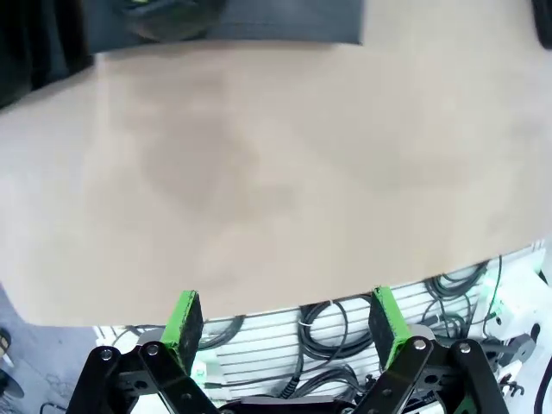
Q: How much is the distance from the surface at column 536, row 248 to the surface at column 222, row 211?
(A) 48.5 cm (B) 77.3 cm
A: B
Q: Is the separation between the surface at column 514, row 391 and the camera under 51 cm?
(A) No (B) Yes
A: A
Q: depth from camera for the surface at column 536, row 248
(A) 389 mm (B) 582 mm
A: B
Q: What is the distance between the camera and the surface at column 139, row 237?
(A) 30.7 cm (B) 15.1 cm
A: A
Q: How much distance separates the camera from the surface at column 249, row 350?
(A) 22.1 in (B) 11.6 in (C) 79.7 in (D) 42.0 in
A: A
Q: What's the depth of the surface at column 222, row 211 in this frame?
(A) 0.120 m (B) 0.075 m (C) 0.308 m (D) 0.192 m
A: C
